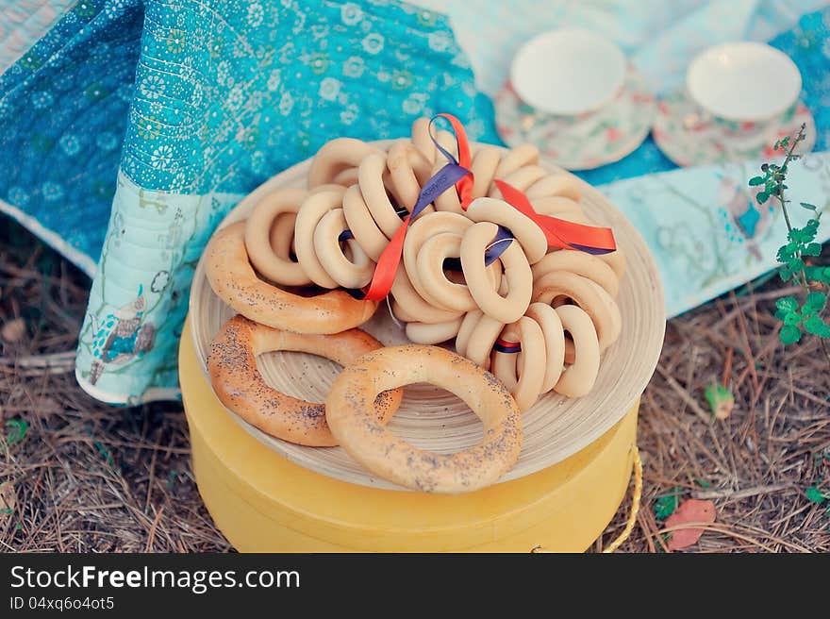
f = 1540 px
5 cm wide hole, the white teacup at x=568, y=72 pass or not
no
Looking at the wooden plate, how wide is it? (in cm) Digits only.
30
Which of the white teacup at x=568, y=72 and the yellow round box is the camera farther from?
white teacup
